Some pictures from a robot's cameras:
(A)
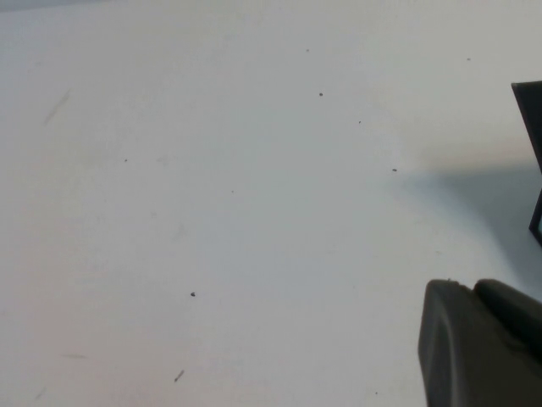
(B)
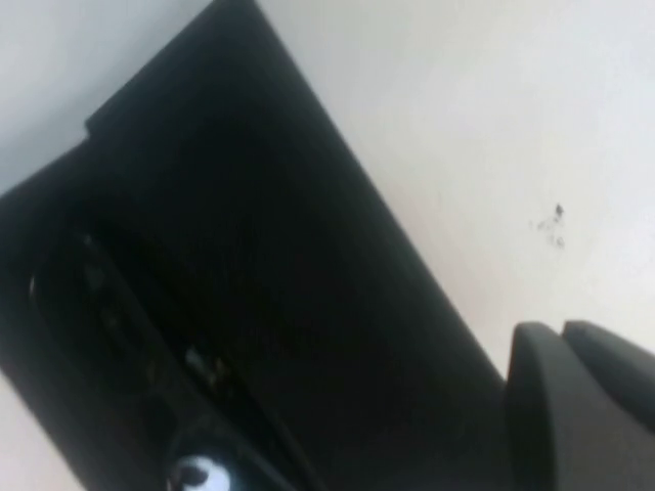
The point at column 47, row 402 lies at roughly 20.9 cm from the camera.
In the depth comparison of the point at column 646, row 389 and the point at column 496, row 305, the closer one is the point at column 646, row 389.
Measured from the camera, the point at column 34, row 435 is 23.8 cm away.
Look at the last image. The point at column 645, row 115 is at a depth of 23.3 cm.
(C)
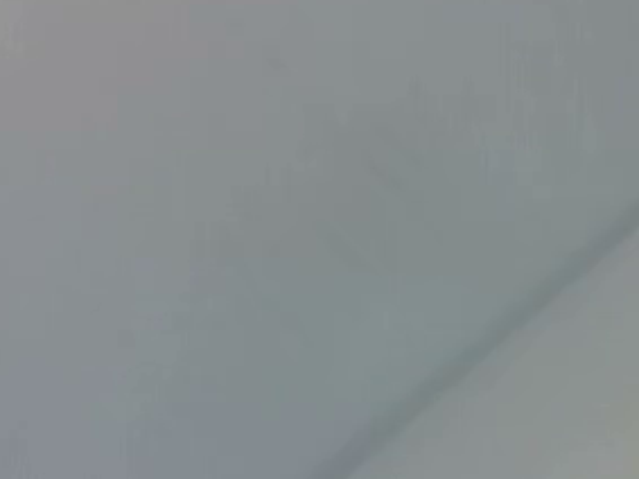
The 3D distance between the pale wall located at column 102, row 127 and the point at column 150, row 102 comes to 2.8 cm.
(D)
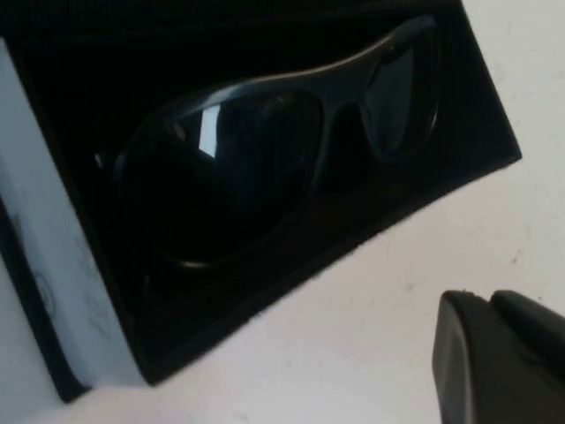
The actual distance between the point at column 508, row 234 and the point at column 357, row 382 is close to 11.3 cm.
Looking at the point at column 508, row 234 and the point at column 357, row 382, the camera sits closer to the point at column 357, row 382.
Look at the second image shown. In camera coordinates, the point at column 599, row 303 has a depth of 23.7 cm.
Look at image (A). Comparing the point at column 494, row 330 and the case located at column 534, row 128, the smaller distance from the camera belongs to the point at column 494, row 330.
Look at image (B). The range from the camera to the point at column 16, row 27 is 24.0 cm.
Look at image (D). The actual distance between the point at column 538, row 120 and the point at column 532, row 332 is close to 20.9 cm.
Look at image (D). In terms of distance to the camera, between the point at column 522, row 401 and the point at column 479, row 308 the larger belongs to the point at column 479, row 308.
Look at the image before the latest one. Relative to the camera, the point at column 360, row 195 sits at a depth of 77.7 cm.
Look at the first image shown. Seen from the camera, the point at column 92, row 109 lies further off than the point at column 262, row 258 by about 11.9 cm.
